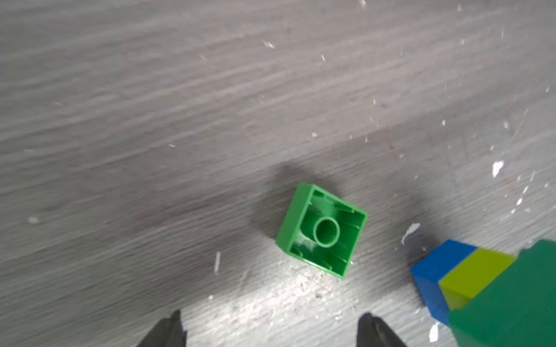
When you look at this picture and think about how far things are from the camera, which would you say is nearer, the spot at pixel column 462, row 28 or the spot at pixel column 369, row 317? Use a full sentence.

In the comparison between the spot at pixel column 462, row 28 and the spot at pixel column 369, row 317, the closer to the camera is the spot at pixel column 369, row 317.

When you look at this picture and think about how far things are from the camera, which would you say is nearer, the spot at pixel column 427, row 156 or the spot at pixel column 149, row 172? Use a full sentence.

In the comparison between the spot at pixel column 427, row 156 and the spot at pixel column 149, row 172, the closer to the camera is the spot at pixel column 149, row 172.

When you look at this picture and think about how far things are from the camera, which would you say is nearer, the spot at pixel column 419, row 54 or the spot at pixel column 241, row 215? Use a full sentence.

In the comparison between the spot at pixel column 419, row 54 and the spot at pixel column 241, row 215, the closer to the camera is the spot at pixel column 241, row 215.

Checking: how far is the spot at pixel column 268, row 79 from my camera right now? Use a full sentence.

Along the camera's viewing axis, the spot at pixel column 268, row 79 is 14.6 cm out.

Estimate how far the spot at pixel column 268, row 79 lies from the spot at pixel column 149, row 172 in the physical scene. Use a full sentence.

The real-world distance between the spot at pixel column 149, row 172 and the spot at pixel column 268, row 79 is approximately 7.2 cm.

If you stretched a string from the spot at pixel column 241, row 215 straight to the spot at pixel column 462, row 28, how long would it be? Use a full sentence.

In the real scene, the spot at pixel column 241, row 215 and the spot at pixel column 462, row 28 are separated by 17.1 cm, point to point.

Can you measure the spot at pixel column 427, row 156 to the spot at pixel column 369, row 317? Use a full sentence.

The straight-line distance between the spot at pixel column 427, row 156 and the spot at pixel column 369, row 317 is 11.5 cm.

